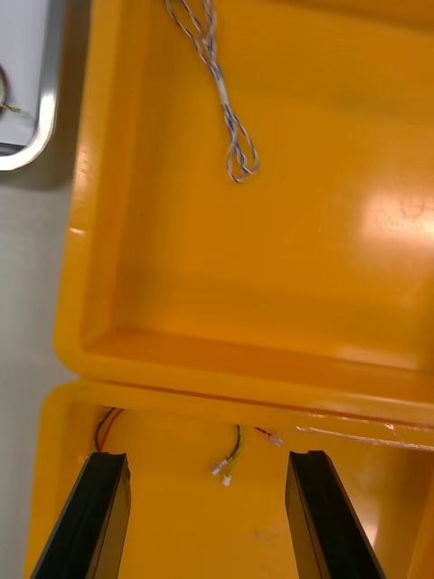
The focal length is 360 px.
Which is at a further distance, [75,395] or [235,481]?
[235,481]

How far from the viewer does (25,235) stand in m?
0.28

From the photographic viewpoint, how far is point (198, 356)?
0.26 meters

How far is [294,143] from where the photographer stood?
0.28 metres

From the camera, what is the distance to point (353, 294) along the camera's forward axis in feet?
0.96

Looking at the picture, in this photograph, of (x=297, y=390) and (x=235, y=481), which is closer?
(x=297, y=390)

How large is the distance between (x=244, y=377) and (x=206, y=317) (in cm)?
7.2

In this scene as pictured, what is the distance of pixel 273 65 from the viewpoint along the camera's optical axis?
269mm

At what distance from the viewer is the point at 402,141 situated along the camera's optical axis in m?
0.28

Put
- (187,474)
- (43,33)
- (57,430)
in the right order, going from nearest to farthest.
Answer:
(57,430), (43,33), (187,474)

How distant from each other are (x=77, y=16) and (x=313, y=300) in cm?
28.2

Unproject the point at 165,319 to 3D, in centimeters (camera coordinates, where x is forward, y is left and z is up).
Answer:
(28.9, 3.5, -2.5)

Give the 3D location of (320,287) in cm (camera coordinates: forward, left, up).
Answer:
(29.0, -9.0, 0.2)

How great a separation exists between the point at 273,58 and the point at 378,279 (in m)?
0.19

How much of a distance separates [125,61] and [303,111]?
0.443 feet

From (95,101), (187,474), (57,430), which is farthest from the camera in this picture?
(187,474)

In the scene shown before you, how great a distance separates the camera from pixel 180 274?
0.934 ft

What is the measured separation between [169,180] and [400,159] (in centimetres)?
18.3

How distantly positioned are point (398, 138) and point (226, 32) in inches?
6.12

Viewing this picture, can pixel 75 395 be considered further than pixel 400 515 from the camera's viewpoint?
No

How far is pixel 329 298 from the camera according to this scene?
0.955 feet

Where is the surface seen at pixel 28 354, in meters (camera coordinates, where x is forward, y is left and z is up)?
(0.291, 0.148, -0.053)

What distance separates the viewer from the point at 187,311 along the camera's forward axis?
0.947 feet
